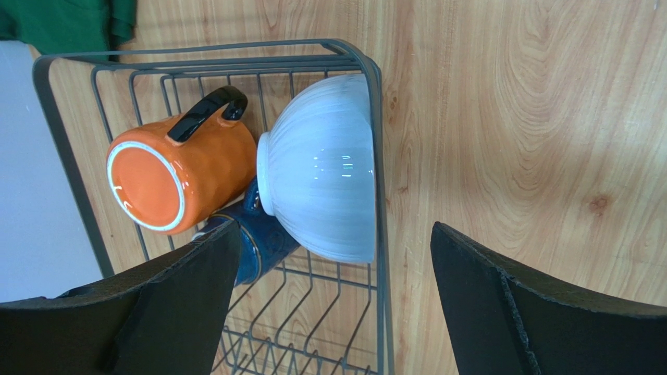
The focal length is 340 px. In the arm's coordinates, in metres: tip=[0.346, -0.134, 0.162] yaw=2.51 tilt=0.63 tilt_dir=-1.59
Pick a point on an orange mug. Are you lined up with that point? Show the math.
Orange mug: at (184, 175)
Where the gripper would land if lowered vertically: (358, 209)
Gap right in the image ≈ -0.131 m
Gap up in the image ≈ -0.004 m
Image right, in the arm's axes = (cos(yaw), sin(yaw)) = (cos(2.51), sin(2.51)) = (-0.807, 0.590)
Image up, in the arm's axes = (-sin(yaw), cos(yaw)) = (-0.590, -0.807)
Move = gap right * image right + gap up * image up = -0.131 * (-0.807, 0.590) + (-0.004) * (-0.590, -0.807) = (0.108, -0.074) m
New position = tip + move = (0.346, -0.134) + (0.108, -0.074) = (0.454, -0.208) m
Distance to move = sqrt(0.108^2 + (-0.074)^2) = 0.131 m
Lined up (within 0.02 m)? 0.131 >= 0.02, so no
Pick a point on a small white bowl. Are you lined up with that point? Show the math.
Small white bowl: at (321, 180)
Where the gripper would land if lowered vertically: (358, 209)
Gap right in the image ≈ -0.020 m
Gap up in the image ≈ 0.012 m
Image right, in the arm's axes = (cos(yaw), sin(yaw)) = (cos(2.51), sin(2.51)) = (-0.807, 0.590)
Image up, in the arm's axes = (-sin(yaw), cos(yaw)) = (-0.590, -0.807)
Move = gap right * image right + gap up * image up = -0.020 * (-0.807, 0.590) + 0.012 * (-0.590, -0.807) = (0.009, -0.021) m
New position = tip + move = (0.346, -0.134) + (0.009, -0.021) = (0.355, -0.155) m
Distance to move = sqrt(0.009^2 + (-0.021)^2) = 0.023 m
Lined up (within 0.02 m)? 0.023 >= 0.02, so no
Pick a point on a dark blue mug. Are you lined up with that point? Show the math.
Dark blue mug: at (262, 242)
Where the gripper would land if lowered vertically: (358, 209)
Gap right in the image ≈ -0.093 m
Gap up in the image ≈ -0.064 m
Image right, in the arm's axes = (cos(yaw), sin(yaw)) = (cos(2.51), sin(2.51)) = (-0.807, 0.590)
Image up, in the arm's axes = (-sin(yaw), cos(yaw)) = (-0.590, -0.807)
Move = gap right * image right + gap up * image up = -0.093 * (-0.807, 0.590) + (-0.064) * (-0.590, -0.807) = (0.113, -0.003) m
New position = tip + move = (0.346, -0.134) + (0.113, -0.003) = (0.459, -0.137) m
Distance to move = sqrt(0.113^2 + (-0.003)^2) = 0.113 m
Lined up (within 0.02 m)? 0.113 >= 0.02, so no
